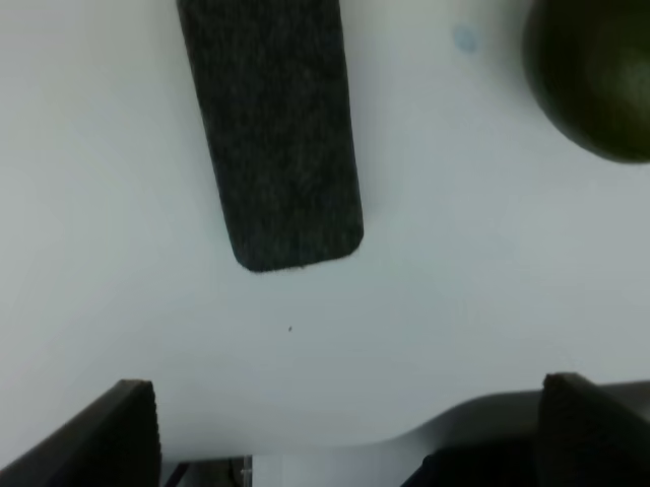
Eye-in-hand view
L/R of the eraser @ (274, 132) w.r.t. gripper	Left
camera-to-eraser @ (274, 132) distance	206 mm
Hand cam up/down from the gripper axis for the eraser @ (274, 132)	Up
